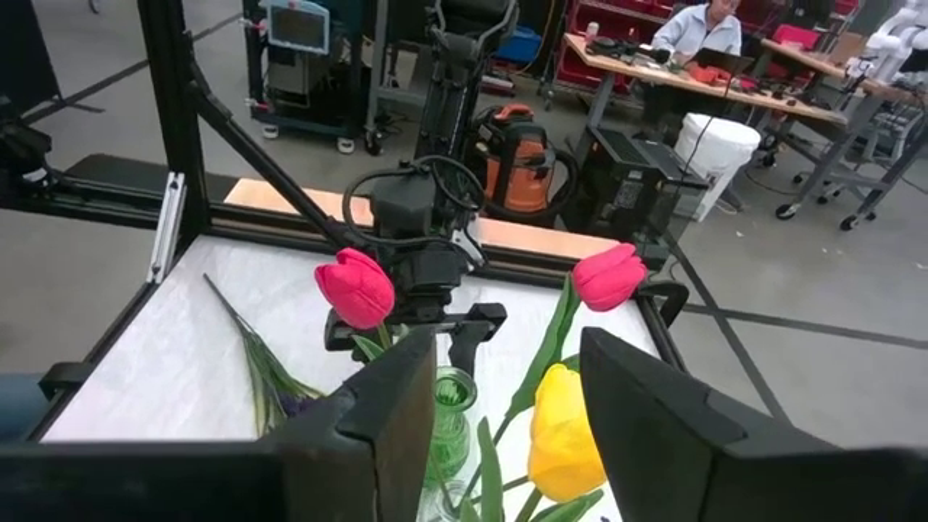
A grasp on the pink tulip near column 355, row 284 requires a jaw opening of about 3 cm.
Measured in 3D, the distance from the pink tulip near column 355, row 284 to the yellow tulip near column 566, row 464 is 13 cm.
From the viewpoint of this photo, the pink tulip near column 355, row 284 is 25 cm away.
